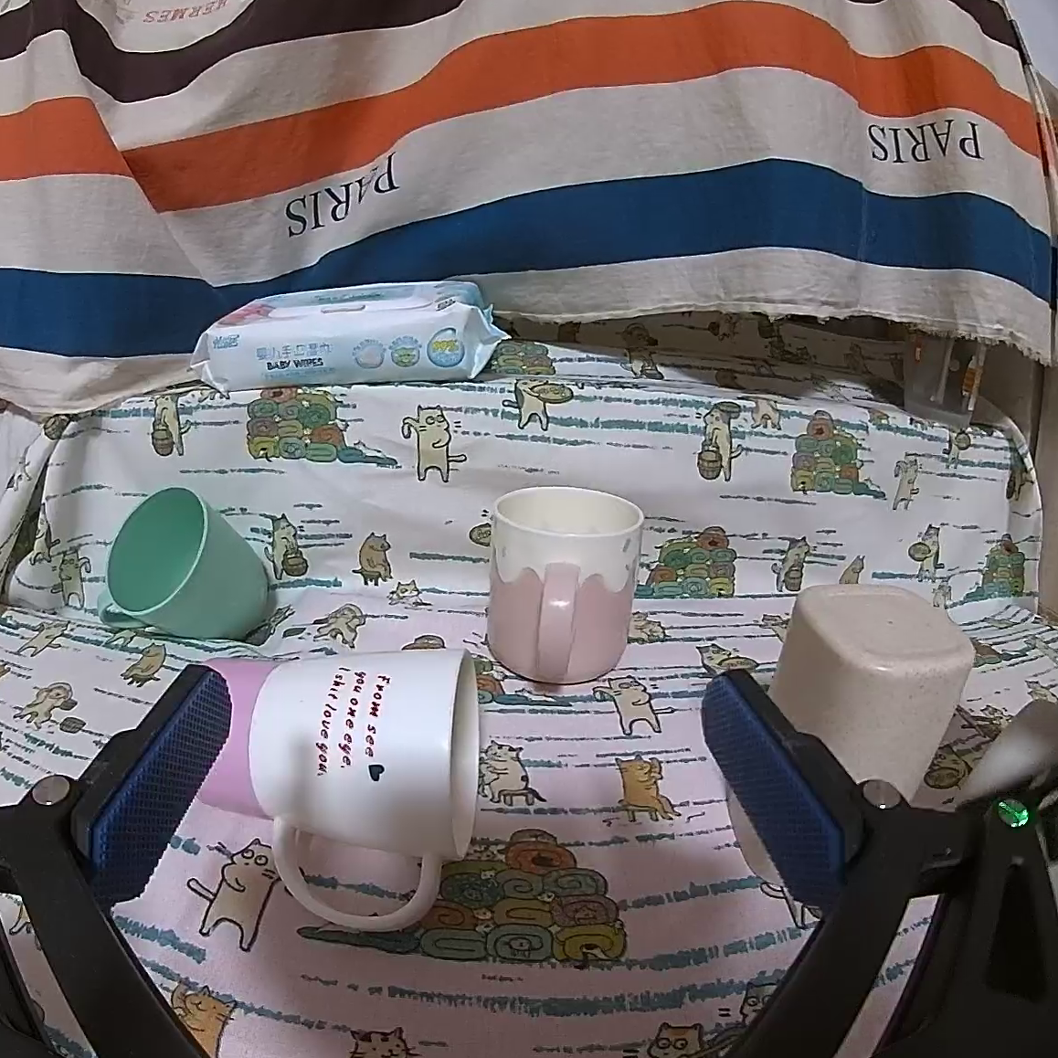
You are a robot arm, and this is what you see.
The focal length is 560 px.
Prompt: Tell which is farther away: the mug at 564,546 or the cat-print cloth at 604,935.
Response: mug

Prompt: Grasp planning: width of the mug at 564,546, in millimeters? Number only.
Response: 76

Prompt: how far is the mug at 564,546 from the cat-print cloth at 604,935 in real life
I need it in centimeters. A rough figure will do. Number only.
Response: 17

